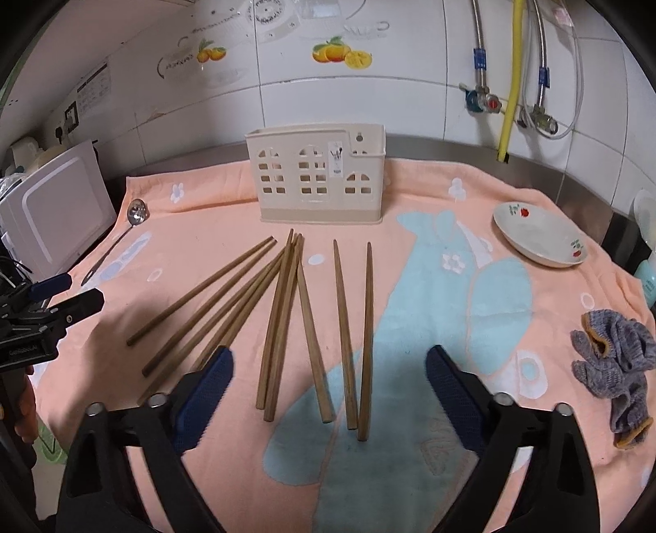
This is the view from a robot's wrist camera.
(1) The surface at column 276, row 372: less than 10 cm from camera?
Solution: No.
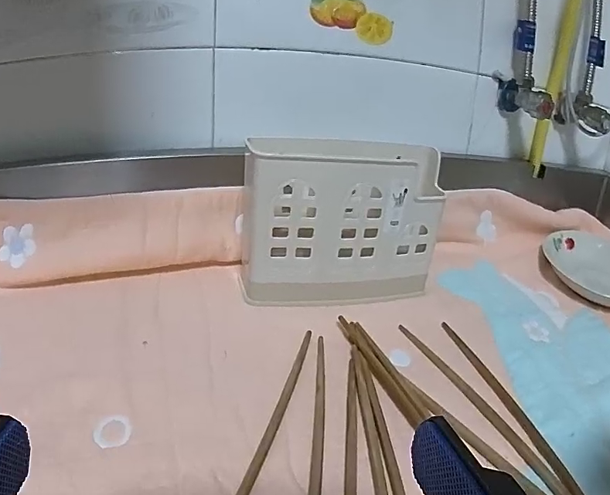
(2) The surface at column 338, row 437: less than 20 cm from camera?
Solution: No.
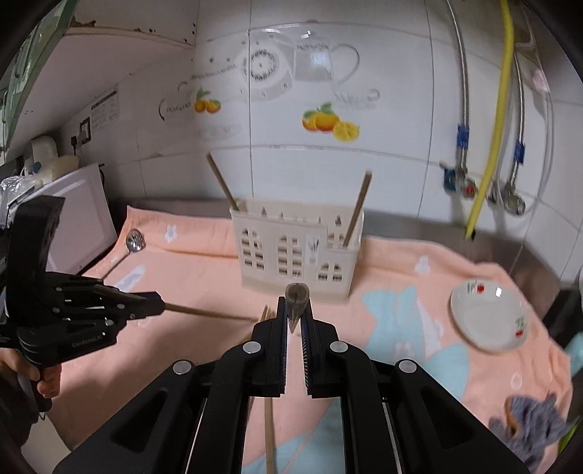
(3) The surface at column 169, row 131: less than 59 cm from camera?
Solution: Yes.
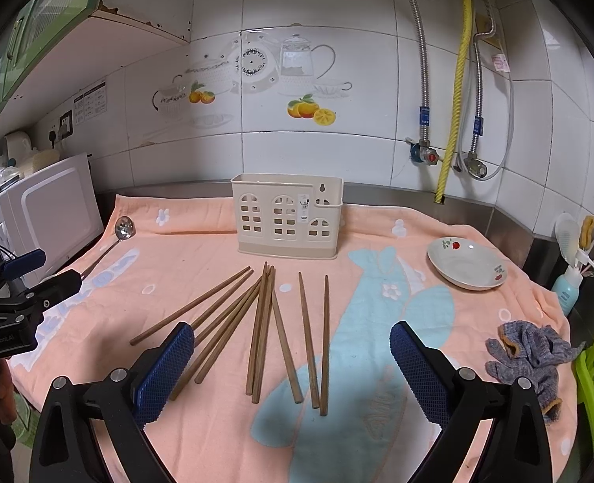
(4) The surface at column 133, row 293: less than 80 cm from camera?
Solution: Yes.
